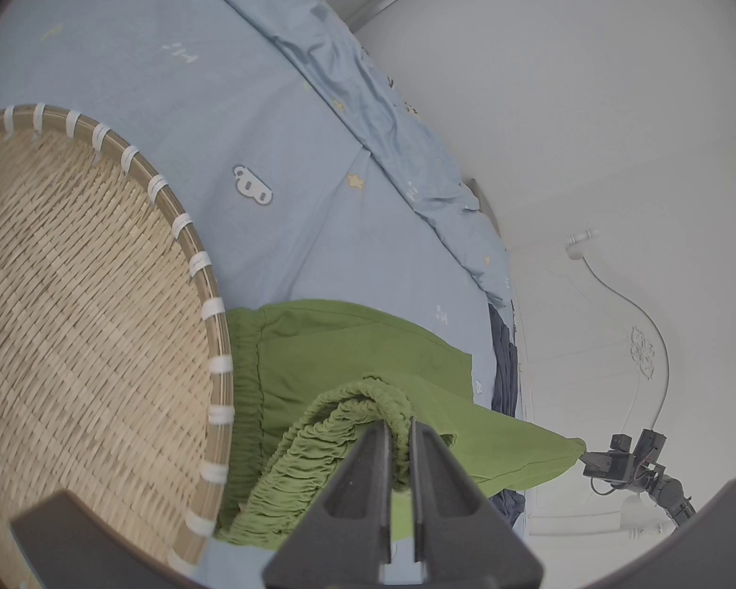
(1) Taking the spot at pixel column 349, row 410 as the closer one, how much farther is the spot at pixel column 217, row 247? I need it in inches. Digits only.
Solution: 4
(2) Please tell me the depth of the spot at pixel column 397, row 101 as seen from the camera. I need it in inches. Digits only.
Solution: 24
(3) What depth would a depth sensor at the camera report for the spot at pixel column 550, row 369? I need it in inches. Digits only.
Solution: 34
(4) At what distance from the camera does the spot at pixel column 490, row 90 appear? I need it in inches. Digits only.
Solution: 39
